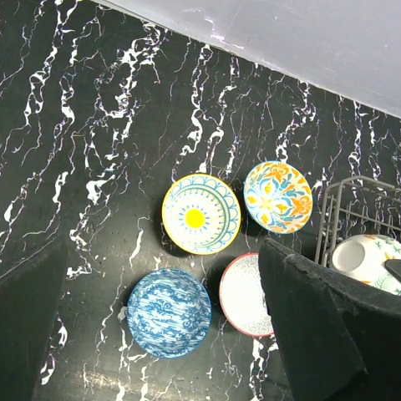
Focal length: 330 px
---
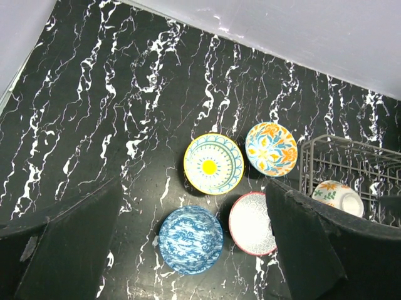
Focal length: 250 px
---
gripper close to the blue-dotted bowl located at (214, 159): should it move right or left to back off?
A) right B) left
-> B)
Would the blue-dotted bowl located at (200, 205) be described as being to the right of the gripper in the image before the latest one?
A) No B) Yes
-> B)
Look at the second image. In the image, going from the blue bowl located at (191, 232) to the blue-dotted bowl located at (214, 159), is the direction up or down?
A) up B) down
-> A)
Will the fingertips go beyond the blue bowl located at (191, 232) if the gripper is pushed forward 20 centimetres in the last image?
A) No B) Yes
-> B)
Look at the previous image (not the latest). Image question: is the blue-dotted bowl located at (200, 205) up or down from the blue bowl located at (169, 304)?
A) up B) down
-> A)
